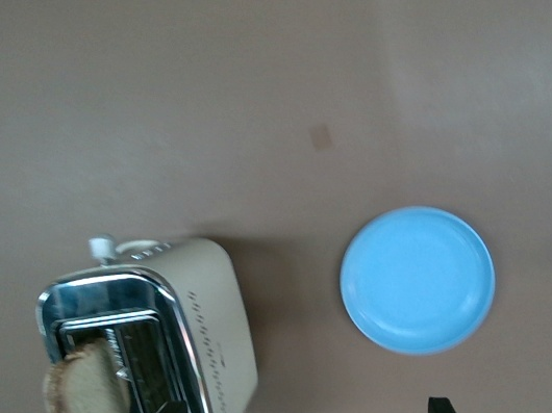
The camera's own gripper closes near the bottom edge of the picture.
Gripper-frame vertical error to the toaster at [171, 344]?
Down: 4.8 cm.
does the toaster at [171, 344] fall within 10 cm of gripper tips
No.
